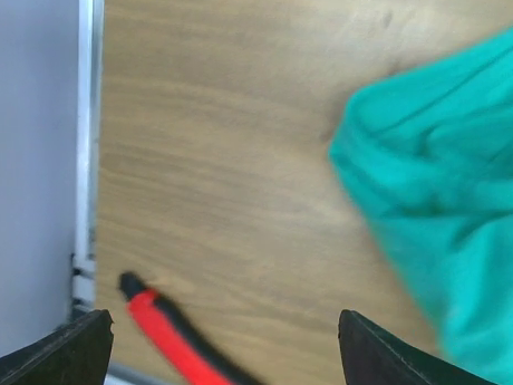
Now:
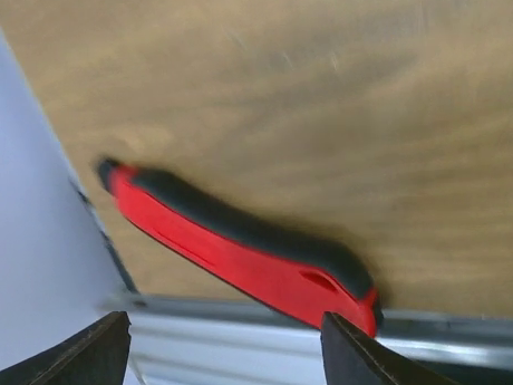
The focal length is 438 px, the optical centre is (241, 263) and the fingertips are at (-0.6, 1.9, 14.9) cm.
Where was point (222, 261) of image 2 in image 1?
[197, 374]
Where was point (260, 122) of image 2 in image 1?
[252, 314]
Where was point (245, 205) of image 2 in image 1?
[219, 347]
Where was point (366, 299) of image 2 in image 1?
out of view
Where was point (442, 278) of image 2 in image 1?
out of view
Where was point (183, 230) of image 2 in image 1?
[179, 348]
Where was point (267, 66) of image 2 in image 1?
[272, 295]
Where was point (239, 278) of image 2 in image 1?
out of view
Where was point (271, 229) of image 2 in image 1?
[233, 368]
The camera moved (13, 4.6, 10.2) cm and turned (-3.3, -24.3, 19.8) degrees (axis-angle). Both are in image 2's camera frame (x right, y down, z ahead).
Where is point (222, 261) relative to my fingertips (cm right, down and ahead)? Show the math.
Match in image 1: (197, 374)
Lens distortion: small
Without the rotation = (197, 374) rotated by (3.3, 24.3, -19.8) degrees = (423, 329)
Shift in x = 423 − 222 = 201 px
Pixels from centre = 423 − 241 = 182 px
Depth = (focal length × move right − pixels from centre × move ahead) ÷ shift = (438 × 13 − 182 × 10.2) ÷ 201 = (5694 − 1856.4) ÷ 201 = 3837.6 ÷ 201 = 19.1 cm
Right of the camera = (x − centre x) × depth ÷ focal length = (222 − 241) × 19.1 ÷ 438 = -0.8 cm
Down from the camera = (y − centre y) × depth ÷ focal length = (261 − 263) × 19.1 ÷ 438 = -0.1 cm
Offset = (right, down, depth) − fingertips = (-0.8, -0.1, 19.1) − (-0.6, 1.9, 14.9) = (-0.2, -2.0, 4.2) cm
Between the fingers? no
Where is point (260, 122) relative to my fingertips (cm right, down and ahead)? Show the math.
Match in image 1: (252, 314)
Lens distortion: small
Without the rotation = (252, 314) rotated by (3.3, 24.3, -19.8) degrees = (463, 251)
Shift in x = 463 − 260 = 203 px
Pixels from centre = 463 − 241 = 222 px
Depth = (focal length × move right − pixels from centre × move ahead) ÷ shift = (438 × 13 − 222 × 10.2) ÷ 203 = (5694 − 2264.4) ÷ 203 = 3429.6 ÷ 203 = 16.9 cm
Right of the camera = (x − centre x) × depth ÷ focal length = (260 − 241) × 16.9 ÷ 438 = 0.7 cm
Down from the camera = (y − centre y) × depth ÷ focal length = (122 − 263) × 16.9 ÷ 438 = -5.4 cm
Offset = (right, down, depth) − fingertips = (0.7, -5.4, 16.9) − (-0.6, 1.9, 14.9) = (1.3, -7.3, 2.0) cm
Between the fingers? no
